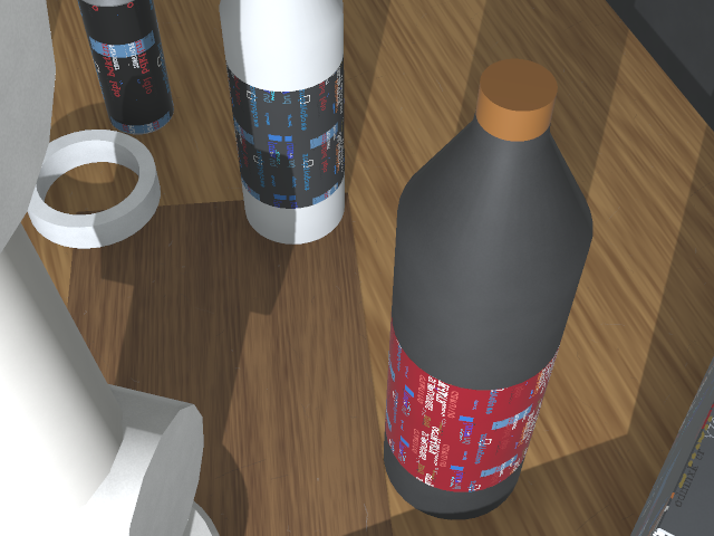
Q1. How far off is the bottle at pixel <481, 297> from whoever took this picture?
[1] 41.4 centimeters [2] 90.9 centimeters [3] 61.3 centimeters
A1. [1]

Q2. Point <474, 484> and point <88, 158>: which one is nearer to the camera?
[1] point <474, 484> [2] point <88, 158>
A2. [1]

Q3. Which one is more in the foreground, point <534, 480> or point <510, 404>?
[1] point <510, 404> [2] point <534, 480>
A3. [1]

Q4. Depth to point <634, 511>, please.
[1] 110.0 centimeters [2] 59.9 centimeters
A4. [2]

Q5. What's the z-distance of point <180, 424> from the camera?
[1] 19.9 centimeters [2] 198.9 centimeters [3] 42.9 centimeters [4] 92.4 centimeters
A5. [3]

